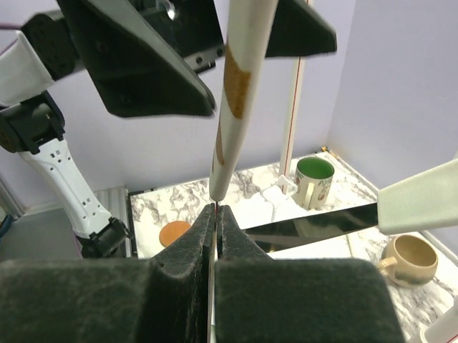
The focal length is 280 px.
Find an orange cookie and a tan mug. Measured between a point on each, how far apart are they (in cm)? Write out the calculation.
Orange cookie: pixel (172, 231), depth ≈ 73.4 cm
Tan mug: pixel (408, 264), depth ≈ 56.1 cm
Gap across the image ≈ 51.2 cm
Depth gap = 73.4 − 56.1 = 17.3 cm
Total distance = √(gap across the image² + depth gap²) = √(51.2² + 17.3²) = 54.0 cm
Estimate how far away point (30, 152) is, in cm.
44.3
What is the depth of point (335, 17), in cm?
79.6
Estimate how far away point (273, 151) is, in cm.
101.1
